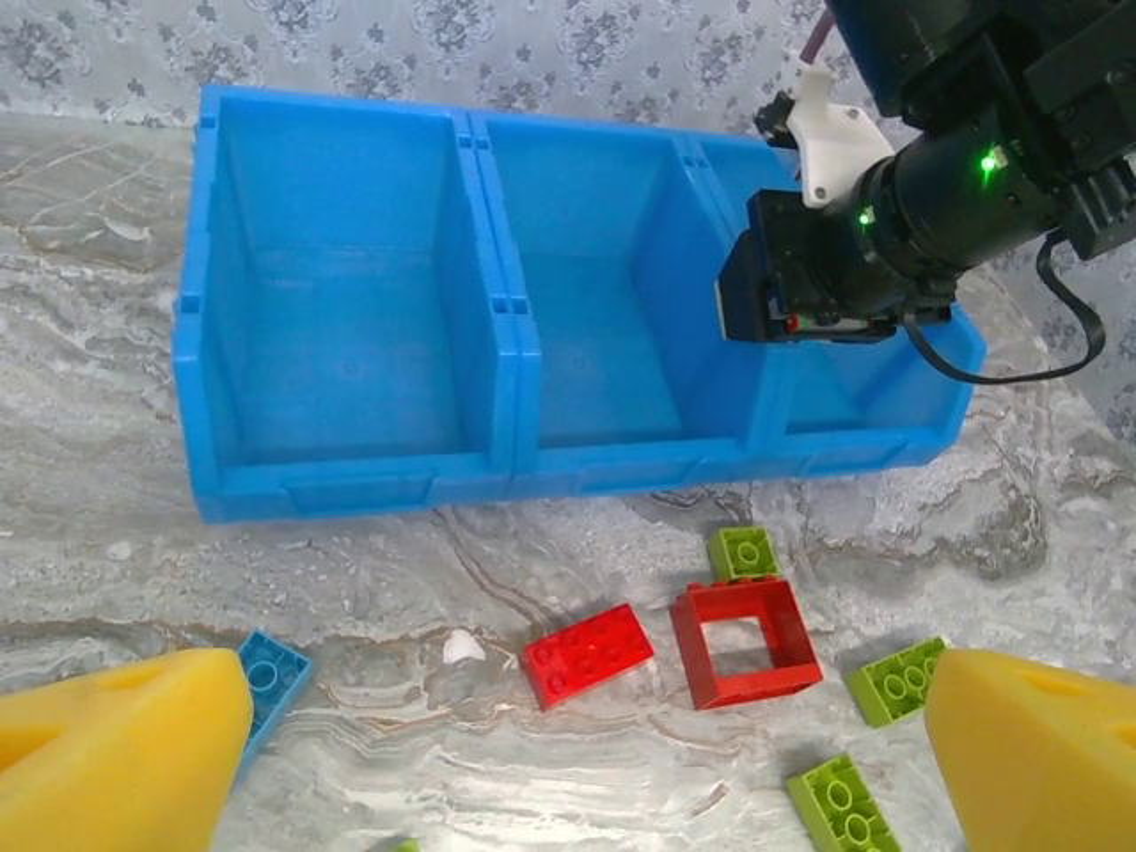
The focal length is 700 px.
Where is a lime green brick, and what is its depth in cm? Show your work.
Position in the image: (742, 554)
Edge pixels: (710, 556), (772, 550)
Size in pixels = sqrt((772 - 710)^2 + (556 - 550)^2) = 62 px
Real size ≈ 3.8 cm
Depth = focal length * real size / size in pixels = 700 * 3.8 / 62 = 42.9 cm
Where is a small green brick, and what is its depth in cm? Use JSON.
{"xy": [890, 687], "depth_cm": 39.7}
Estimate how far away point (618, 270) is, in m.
0.545
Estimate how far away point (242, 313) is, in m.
0.407
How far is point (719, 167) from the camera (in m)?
0.488
